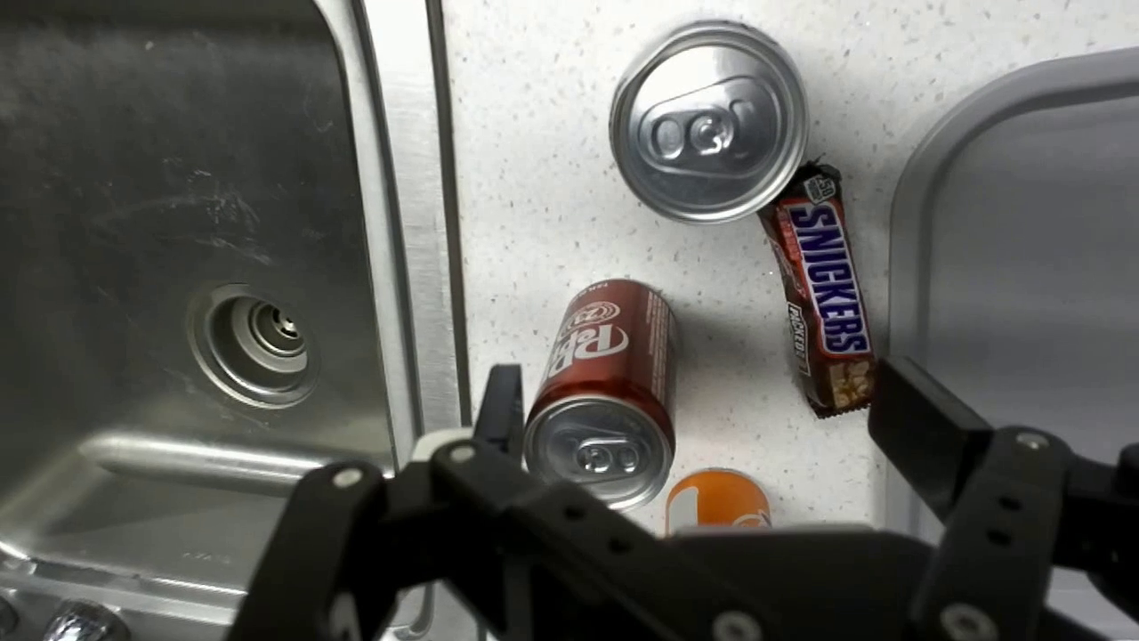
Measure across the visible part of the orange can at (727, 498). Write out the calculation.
Actual size ~ 5.3 cm
Edges: (667, 503), (766, 496)
Apparent size = sqrt((766 - 667)**2 + (503 - 496)**2) = 99 px
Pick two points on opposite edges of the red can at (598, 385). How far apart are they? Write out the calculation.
Actual size ~ 5.1 cm
Edges: (546, 368), (672, 410)
Apparent size = sqrt((672 - 546)**2 + (410 - 368)**2) = 133 px
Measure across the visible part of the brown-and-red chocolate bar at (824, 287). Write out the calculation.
Actual size ~ 3.1 cm
Edges: (785, 295), (857, 282)
Apparent size = sqrt((857 - 785)**2 + (295 - 282)**2) = 73 px
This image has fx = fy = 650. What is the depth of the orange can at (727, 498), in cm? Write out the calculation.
Distance from the camera = focal length * actual size / apparent size = 650 * 5.3 / 99 = 34.8 cm
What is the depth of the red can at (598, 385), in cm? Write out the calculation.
Distance from the camera = focal length * actual size / apparent size = 650 * 5.1 / 133 = 24.9 cm
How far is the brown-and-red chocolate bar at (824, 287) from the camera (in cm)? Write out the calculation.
Distance from the camera = focal length * actual size / apparent size = 650 * 3.1 / 73 = 27.6 cm
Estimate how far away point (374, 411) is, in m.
0.546
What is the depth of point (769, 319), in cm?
31.6
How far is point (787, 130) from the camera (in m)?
0.176
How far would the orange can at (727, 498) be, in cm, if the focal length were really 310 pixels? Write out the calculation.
Distance from the camera = focal length * actual size / apparent size = 310 * 5.3 / 99 = 16.6 cm
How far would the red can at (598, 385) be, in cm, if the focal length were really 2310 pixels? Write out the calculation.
Distance from the camera = focal length * actual size / apparent size = 2310 * 5.1 / 133 = 88.6 cm
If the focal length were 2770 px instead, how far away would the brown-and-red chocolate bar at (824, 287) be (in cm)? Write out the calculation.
Distance from the camera = focal length * actual size / apparent size = 2770 * 3.1 / 73 = 117.6 cm
